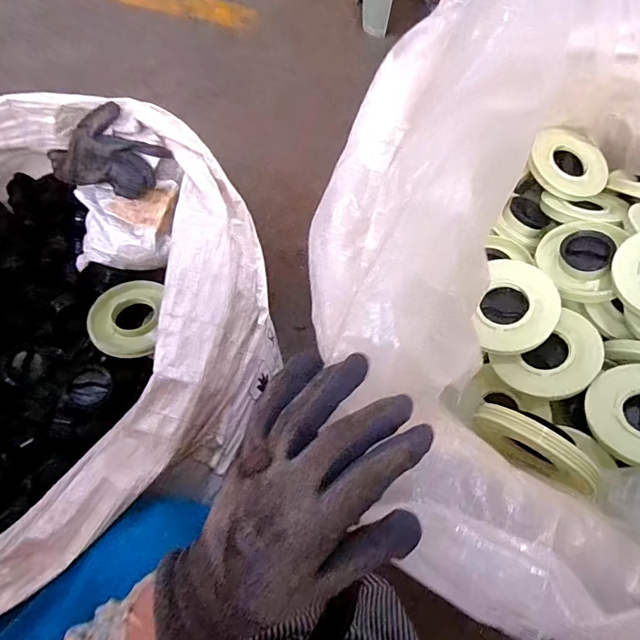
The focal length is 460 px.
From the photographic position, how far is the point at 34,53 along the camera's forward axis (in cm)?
163.9

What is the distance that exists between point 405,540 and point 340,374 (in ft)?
0.323

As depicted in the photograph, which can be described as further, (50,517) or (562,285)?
(562,285)

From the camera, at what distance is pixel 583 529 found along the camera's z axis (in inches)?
12.07

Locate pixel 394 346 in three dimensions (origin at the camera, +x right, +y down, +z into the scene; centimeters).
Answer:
(4.7, 1.7, 27.8)

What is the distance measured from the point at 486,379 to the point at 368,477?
383 millimetres

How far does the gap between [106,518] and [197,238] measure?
35.3 centimetres

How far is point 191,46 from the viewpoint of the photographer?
175.1cm

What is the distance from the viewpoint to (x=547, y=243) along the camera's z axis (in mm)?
615

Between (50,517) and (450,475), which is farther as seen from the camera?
(50,517)

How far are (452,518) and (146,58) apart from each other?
1.942 metres

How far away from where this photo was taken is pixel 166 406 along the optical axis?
0.556 metres

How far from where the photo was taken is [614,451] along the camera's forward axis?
454 mm

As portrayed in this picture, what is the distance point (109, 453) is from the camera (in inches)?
21.89

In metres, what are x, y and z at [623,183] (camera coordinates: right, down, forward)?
(0.484, -0.216, 0.685)

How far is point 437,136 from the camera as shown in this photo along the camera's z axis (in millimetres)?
283

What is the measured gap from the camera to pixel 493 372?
0.568 metres

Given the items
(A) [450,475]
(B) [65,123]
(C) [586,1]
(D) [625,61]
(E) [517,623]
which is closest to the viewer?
(E) [517,623]

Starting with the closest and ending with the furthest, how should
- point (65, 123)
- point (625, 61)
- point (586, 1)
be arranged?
point (586, 1), point (625, 61), point (65, 123)

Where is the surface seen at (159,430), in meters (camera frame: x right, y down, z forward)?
(-0.181, 0.130, 0.555)

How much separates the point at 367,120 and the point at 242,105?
1365 millimetres

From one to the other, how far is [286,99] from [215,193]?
1.227 m

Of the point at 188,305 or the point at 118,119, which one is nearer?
the point at 188,305
